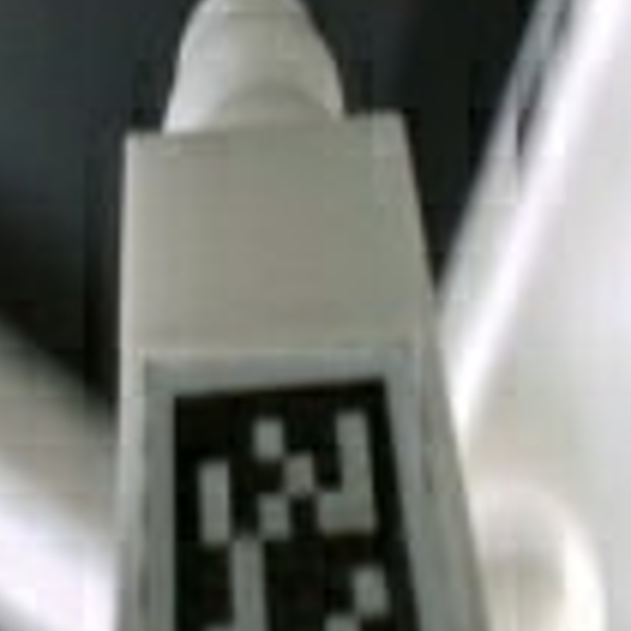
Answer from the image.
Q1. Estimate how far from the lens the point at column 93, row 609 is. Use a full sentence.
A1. Seen from the camera, the point at column 93, row 609 lies at a depth of 20.2 centimeters.

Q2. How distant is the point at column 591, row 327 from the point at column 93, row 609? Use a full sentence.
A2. As the crow flies, the point at column 93, row 609 to the point at column 591, row 327 is 11.0 centimeters.

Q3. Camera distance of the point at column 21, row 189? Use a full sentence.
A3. The distance between the lens and the point at column 21, row 189 is 21.4 centimeters.

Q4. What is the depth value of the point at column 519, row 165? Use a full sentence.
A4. The estimated depth of the point at column 519, row 165 from the camera is 19.7 centimeters.

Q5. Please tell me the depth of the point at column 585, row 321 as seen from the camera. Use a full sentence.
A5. The point at column 585, row 321 sits 20.1 centimeters from the camera.

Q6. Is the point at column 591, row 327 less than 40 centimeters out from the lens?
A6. Yep

